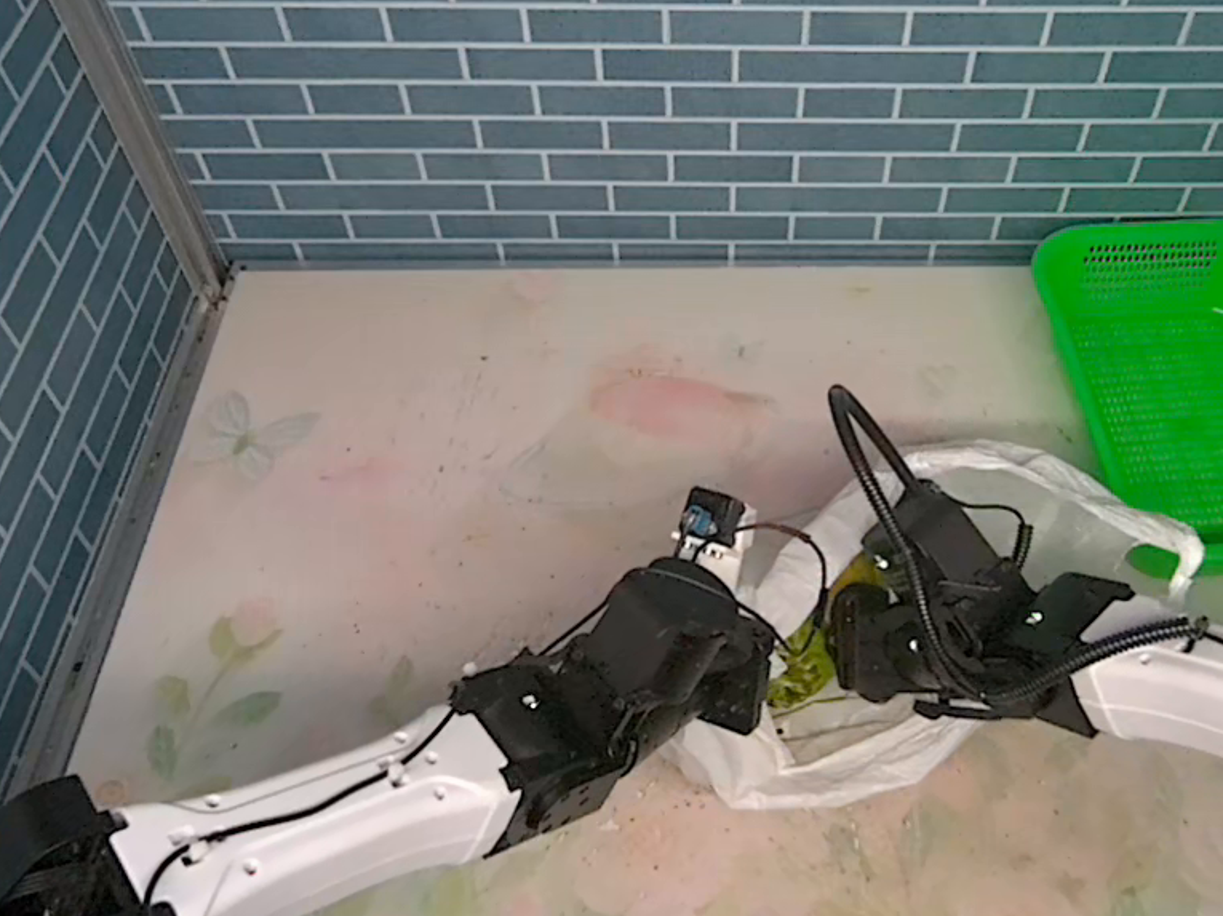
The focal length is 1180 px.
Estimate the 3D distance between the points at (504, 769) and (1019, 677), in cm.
27.8
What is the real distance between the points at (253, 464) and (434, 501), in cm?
17.6
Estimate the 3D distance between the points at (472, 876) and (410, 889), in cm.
4.4
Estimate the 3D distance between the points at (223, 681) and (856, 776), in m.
0.514
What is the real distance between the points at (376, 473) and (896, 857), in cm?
55.8
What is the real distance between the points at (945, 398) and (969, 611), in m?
0.479
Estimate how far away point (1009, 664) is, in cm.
64.9
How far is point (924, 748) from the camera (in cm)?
80.6
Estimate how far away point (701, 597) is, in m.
0.621
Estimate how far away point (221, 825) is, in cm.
47.5
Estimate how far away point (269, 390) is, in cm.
113.5
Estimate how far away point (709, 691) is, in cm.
71.9
